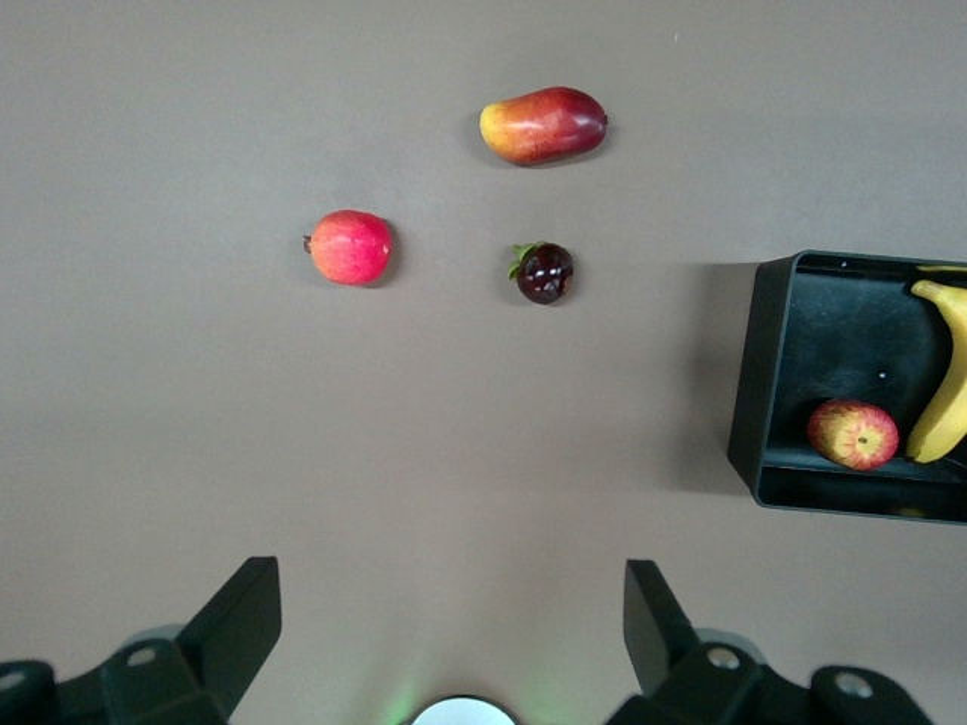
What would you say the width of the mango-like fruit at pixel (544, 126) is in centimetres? ~6.6 cm
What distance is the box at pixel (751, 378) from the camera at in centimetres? ~59.7 cm
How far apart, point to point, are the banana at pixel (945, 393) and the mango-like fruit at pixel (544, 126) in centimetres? ~49.8 cm
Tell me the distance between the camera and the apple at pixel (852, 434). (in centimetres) ~57.6 cm
